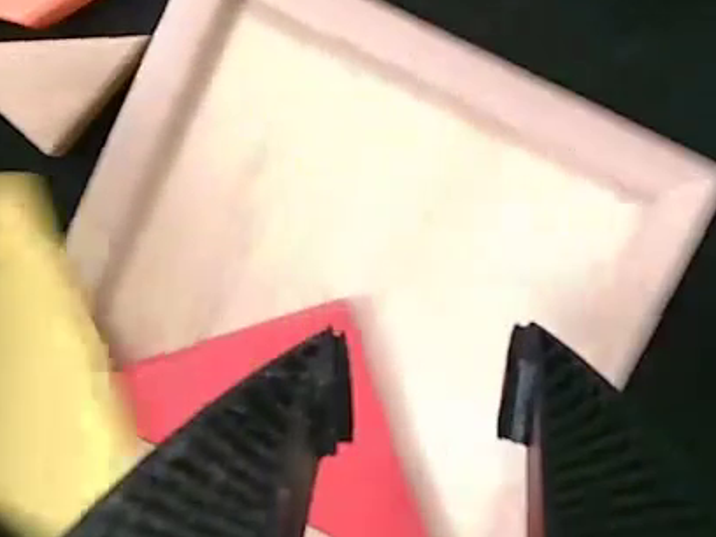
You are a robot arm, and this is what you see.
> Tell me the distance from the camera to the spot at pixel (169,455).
About 10.3 cm
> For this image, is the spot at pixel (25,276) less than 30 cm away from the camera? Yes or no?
Yes
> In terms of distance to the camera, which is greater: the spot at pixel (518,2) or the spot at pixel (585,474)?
The spot at pixel (518,2)
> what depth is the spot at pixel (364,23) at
About 16.7 cm
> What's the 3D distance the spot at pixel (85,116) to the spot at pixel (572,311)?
About 11.5 cm
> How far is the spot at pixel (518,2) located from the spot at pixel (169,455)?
About 12.1 cm
